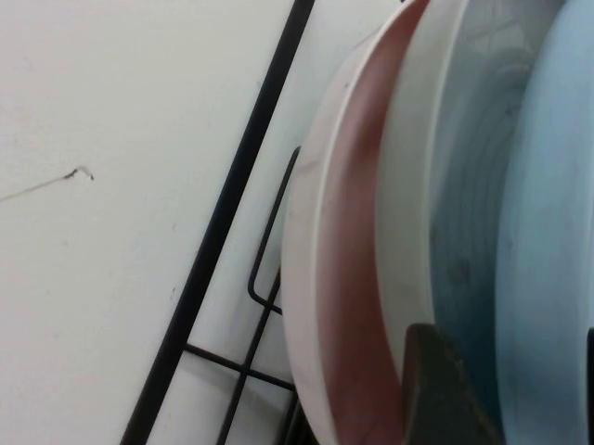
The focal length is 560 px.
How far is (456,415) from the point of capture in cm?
8.1

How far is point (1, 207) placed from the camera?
0.608 ft

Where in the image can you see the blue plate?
(557, 233)

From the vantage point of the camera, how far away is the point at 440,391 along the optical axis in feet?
0.287
